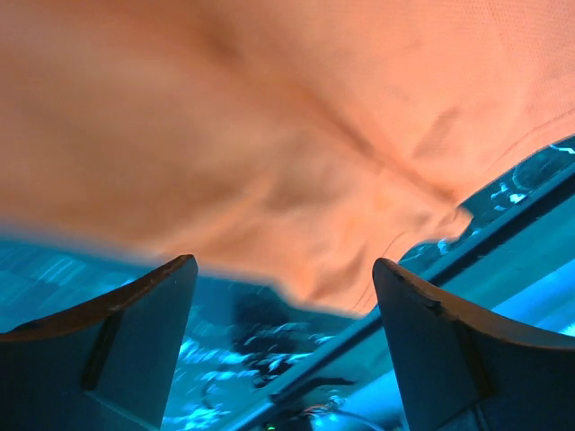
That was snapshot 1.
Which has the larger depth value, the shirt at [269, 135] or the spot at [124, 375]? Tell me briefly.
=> The shirt at [269, 135], I'd say.
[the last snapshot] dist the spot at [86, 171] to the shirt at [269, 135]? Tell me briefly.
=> 75 millimeters or so.
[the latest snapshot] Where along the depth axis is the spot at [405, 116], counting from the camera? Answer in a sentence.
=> The camera is 156 millimeters from the spot at [405, 116].
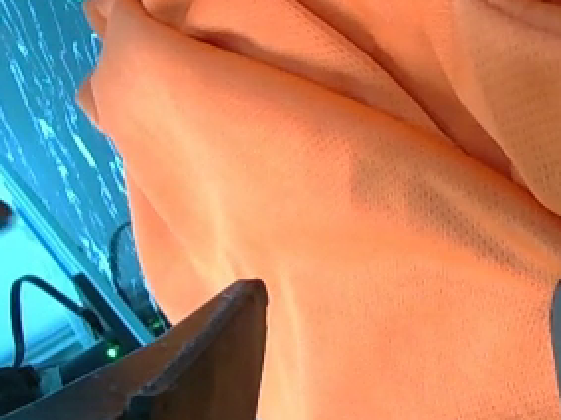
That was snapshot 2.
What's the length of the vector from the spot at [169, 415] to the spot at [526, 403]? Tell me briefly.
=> Around 88 millimeters, point to point.
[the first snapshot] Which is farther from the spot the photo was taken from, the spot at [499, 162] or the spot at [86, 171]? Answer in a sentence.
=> I think the spot at [499, 162].
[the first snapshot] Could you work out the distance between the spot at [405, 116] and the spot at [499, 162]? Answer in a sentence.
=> That's roughly 71 millimeters.
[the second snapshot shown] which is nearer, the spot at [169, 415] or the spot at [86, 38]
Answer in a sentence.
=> That would be the spot at [169, 415].
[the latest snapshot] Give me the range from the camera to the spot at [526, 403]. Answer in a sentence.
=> The depth is 155 millimeters.
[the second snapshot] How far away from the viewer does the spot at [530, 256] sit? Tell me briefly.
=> 134 millimeters or so.
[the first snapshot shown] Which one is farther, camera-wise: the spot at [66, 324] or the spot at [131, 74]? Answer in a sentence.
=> It's the spot at [131, 74].
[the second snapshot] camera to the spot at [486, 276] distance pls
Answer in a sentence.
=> That's 147 millimeters.
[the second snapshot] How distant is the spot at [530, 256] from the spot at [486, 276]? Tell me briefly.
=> 15 millimeters or so.
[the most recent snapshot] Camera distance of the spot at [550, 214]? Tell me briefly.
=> 130 millimeters, roughly.
